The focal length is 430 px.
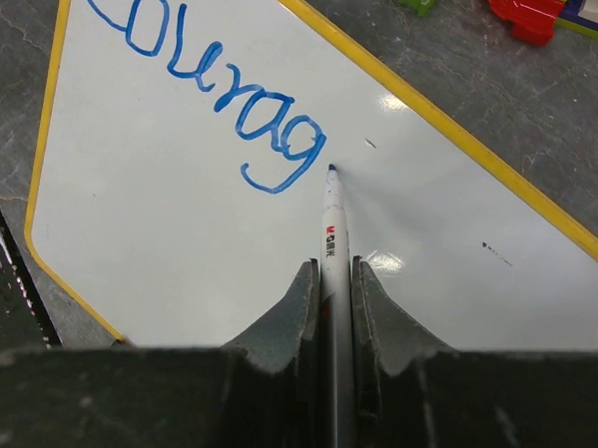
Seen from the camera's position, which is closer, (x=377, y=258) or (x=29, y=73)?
(x=377, y=258)

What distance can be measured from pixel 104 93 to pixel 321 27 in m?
0.14

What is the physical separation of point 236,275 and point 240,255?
1.5cm

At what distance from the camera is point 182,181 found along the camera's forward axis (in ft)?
0.79

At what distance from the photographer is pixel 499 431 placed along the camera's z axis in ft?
0.09

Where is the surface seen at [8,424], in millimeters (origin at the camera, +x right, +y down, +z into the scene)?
(-20, 14, 33)

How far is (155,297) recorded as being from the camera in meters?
0.29

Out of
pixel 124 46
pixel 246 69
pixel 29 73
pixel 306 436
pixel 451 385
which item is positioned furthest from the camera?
pixel 29 73

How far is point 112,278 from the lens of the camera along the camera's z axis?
1.012 ft

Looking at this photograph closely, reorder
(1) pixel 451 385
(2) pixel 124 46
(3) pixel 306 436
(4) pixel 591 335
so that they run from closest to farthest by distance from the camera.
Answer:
(1) pixel 451 385 < (3) pixel 306 436 < (4) pixel 591 335 < (2) pixel 124 46

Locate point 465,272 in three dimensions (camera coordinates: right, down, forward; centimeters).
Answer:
(7.1, 2.1, 17.7)

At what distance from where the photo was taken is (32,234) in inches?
13.24

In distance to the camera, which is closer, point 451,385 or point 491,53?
point 451,385

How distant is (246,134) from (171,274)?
11.5 cm

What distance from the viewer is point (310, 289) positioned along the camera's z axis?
0.11m

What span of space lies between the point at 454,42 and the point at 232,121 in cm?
26.0

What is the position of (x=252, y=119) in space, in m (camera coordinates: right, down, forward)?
(-0.021, -0.048, 0.202)

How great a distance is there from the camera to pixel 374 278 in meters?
0.12

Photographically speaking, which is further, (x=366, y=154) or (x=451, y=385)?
(x=366, y=154)

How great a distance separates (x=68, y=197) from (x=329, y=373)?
256mm

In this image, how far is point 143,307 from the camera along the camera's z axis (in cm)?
30.5

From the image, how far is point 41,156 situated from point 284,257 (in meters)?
0.18

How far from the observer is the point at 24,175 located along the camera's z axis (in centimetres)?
38.9
